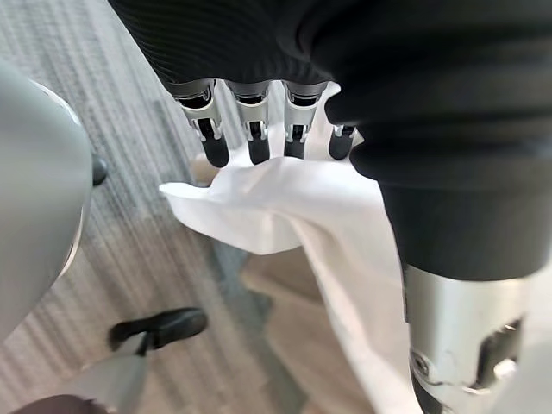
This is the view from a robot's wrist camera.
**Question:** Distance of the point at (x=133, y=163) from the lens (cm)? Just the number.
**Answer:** 55

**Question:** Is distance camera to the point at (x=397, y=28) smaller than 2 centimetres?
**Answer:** nope

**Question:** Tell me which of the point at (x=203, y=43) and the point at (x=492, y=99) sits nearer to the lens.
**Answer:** point at (x=492, y=99)

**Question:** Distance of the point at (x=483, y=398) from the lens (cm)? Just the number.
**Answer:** 7

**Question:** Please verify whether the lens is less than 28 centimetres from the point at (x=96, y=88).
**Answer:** nope

